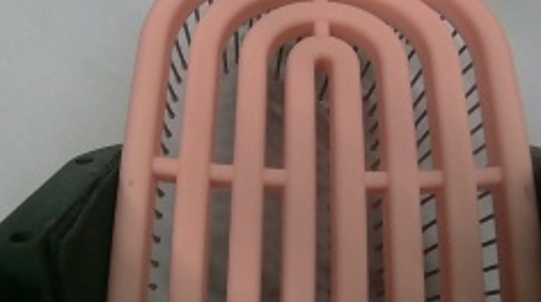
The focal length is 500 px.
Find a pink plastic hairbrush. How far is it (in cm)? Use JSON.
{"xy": [409, 275], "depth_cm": 7.9}
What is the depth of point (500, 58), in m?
0.088
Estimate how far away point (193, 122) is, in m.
0.084
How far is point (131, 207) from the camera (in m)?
0.080
